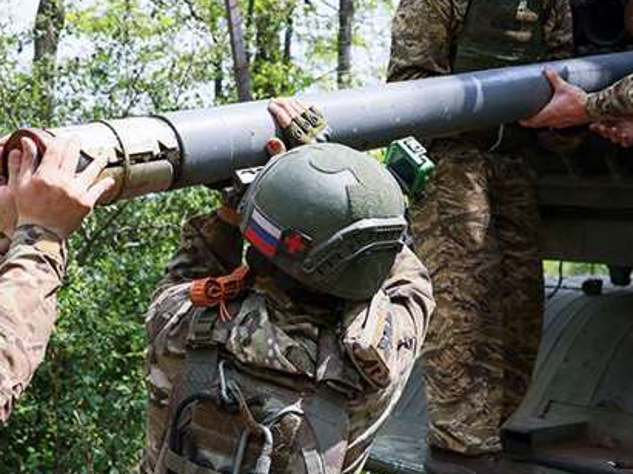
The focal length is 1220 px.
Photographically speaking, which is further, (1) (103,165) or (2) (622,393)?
(2) (622,393)

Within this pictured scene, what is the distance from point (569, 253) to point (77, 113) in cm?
274

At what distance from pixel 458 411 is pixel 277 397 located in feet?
5.62

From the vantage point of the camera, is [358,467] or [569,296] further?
[569,296]

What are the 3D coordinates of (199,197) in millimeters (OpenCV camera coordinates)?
(-569, -190, 5925)

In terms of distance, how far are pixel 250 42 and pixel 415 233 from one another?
28.3ft

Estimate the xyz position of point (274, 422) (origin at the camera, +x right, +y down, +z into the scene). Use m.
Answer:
(-0.09, 0.39, 2.54)

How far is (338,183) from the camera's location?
8.37 feet

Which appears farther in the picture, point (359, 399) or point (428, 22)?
point (428, 22)

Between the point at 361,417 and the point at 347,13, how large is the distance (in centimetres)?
1283

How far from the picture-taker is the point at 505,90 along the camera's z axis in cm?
378

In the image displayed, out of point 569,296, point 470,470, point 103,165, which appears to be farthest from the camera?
point 569,296

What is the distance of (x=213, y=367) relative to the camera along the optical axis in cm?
261

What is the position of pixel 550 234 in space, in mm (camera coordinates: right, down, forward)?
(939, -9, 4913)

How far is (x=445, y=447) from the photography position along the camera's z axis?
415cm

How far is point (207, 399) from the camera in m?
2.59

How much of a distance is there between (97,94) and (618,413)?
3.18 meters

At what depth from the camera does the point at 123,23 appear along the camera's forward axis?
683cm

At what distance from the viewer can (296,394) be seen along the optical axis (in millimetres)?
2574

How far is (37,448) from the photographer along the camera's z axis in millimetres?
4675

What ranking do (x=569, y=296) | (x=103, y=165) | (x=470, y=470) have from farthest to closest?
1. (x=569, y=296)
2. (x=470, y=470)
3. (x=103, y=165)

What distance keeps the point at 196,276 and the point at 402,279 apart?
0.51 meters

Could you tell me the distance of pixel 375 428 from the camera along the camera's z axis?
2.79 meters
